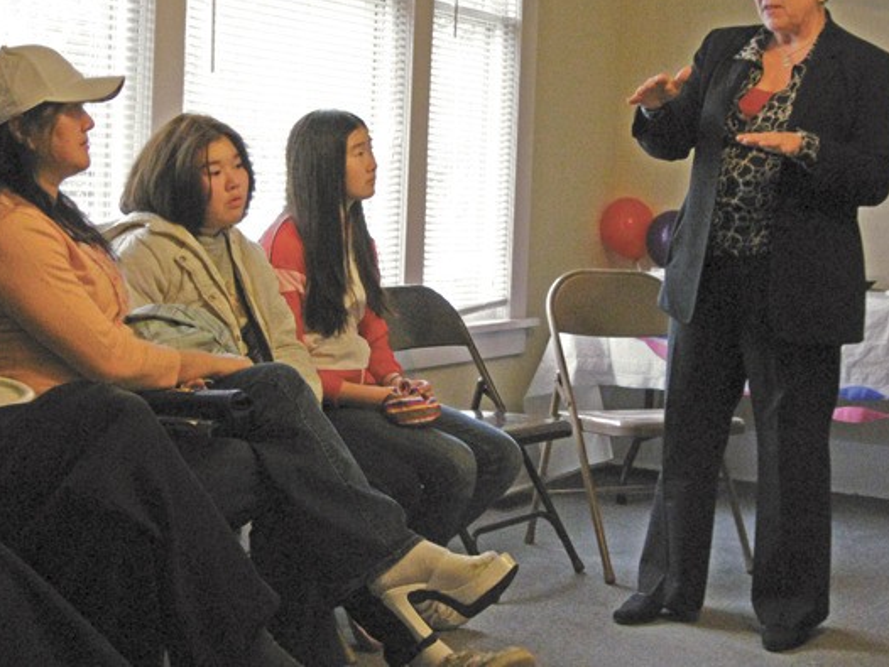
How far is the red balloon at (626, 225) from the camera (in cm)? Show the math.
Opposite edges: (626, 195), (626, 261)
Physical size ≈ 25.1 cm
Size in the image = 261 - 195 = 66 px
Focal length ≈ 1530 px
Depth = focal length × physical size / size in the image = 1530 × 25.1 / 66 = 581.9 cm
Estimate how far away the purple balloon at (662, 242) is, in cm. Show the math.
Opposite edges: (670, 209), (657, 267)
Physical size ≈ 22.2 cm
Size in the image = √((670 - 657)² + (267 - 209)²) = 59 px
Depth = focal length × physical size / size in the image = 1530 × 22.2 / 59 = 575.7 cm
